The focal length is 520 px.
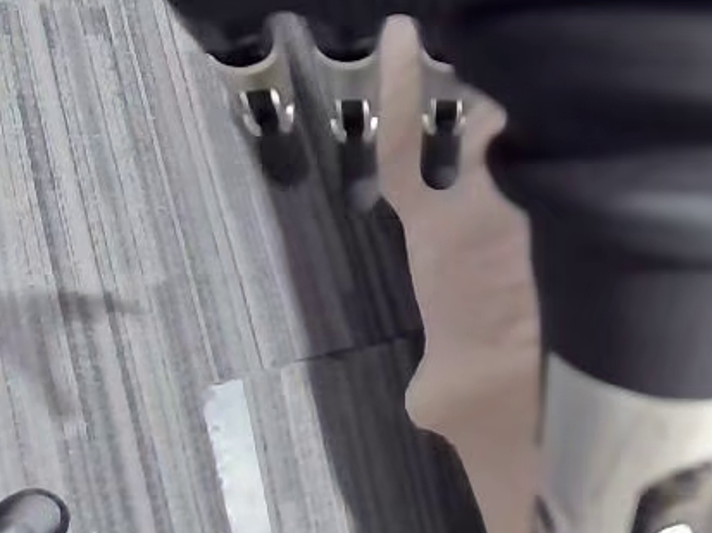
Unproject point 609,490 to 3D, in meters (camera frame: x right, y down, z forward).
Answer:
(0.034, 0.030, 0.068)

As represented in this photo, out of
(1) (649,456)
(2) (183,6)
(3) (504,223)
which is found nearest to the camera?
(1) (649,456)

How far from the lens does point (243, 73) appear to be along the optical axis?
0.425 feet

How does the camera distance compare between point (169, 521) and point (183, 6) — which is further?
point (169, 521)

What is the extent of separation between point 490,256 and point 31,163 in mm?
492

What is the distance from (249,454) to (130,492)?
115 mm

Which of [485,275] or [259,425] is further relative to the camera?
[259,425]

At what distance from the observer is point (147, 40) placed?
67.7 centimetres

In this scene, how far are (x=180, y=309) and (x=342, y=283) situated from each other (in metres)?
0.19

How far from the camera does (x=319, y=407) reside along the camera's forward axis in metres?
0.63

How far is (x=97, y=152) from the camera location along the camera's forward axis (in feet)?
2.02

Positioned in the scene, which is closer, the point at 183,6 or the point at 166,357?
the point at 183,6

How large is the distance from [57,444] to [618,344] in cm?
58.9

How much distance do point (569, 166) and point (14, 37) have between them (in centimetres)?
73.3

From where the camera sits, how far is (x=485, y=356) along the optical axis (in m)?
0.41

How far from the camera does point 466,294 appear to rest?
43.3cm

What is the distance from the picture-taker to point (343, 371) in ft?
2.12

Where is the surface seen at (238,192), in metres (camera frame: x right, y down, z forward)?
(-0.142, -0.091, 0.663)

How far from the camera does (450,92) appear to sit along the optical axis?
5.29 inches

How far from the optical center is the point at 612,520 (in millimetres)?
70

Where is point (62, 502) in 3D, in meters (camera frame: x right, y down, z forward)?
(-0.270, 0.220, 0.521)

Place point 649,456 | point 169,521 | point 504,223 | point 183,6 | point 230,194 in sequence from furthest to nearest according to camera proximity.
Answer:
point 230,194
point 169,521
point 504,223
point 183,6
point 649,456
